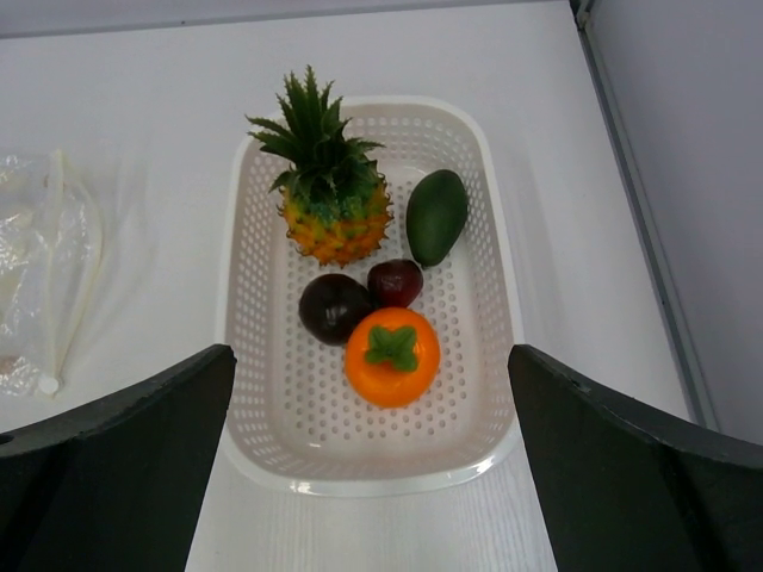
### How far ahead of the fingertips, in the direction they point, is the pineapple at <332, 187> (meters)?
0.191 m

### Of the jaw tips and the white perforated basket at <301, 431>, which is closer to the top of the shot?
the jaw tips

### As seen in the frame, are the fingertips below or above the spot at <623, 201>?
below

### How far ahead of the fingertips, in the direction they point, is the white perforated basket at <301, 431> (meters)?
0.091 m

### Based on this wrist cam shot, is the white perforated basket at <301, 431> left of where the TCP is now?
yes

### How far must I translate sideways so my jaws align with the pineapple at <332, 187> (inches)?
1.2 in left

